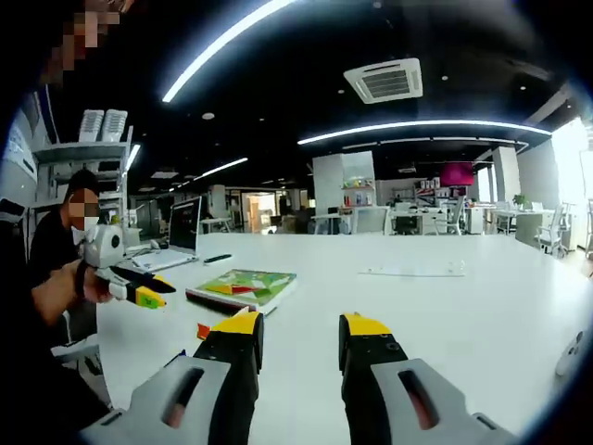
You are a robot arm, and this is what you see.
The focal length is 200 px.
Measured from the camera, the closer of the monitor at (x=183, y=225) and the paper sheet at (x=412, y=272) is the paper sheet.
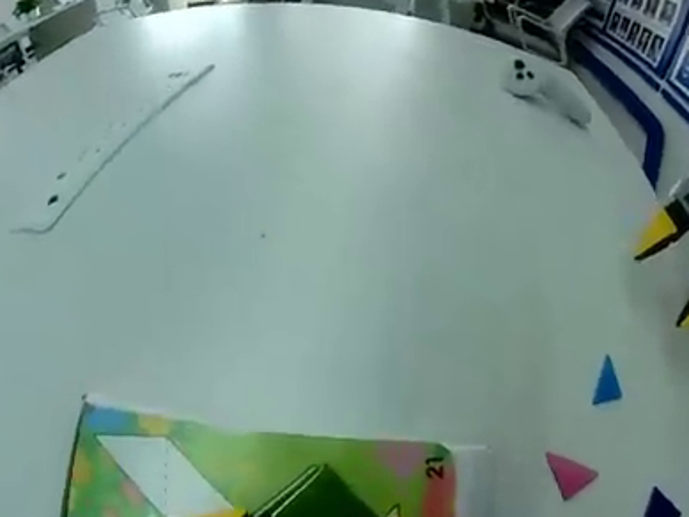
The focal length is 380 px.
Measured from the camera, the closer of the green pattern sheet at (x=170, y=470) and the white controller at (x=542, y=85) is the green pattern sheet.
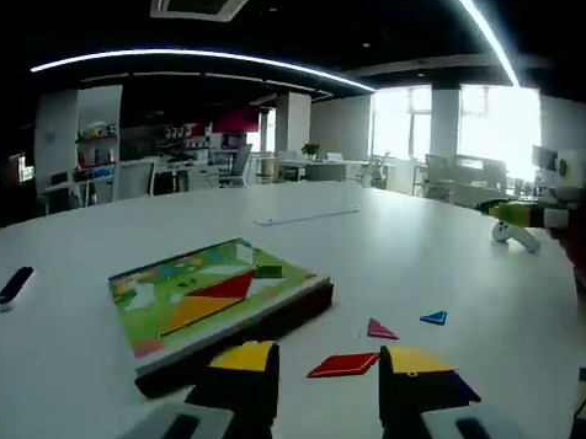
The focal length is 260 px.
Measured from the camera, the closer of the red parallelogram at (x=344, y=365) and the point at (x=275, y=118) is the red parallelogram at (x=344, y=365).
